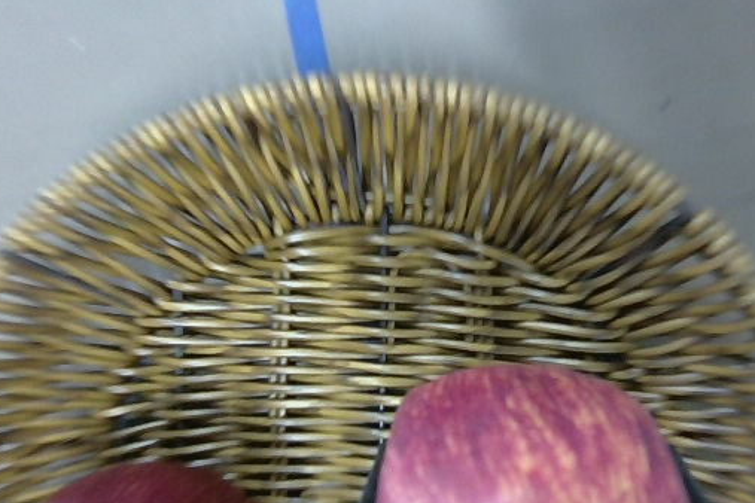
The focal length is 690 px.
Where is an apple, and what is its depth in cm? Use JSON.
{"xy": [532, 494], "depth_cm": 10.1}
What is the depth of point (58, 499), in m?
0.177
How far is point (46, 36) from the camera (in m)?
0.234
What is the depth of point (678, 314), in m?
0.202
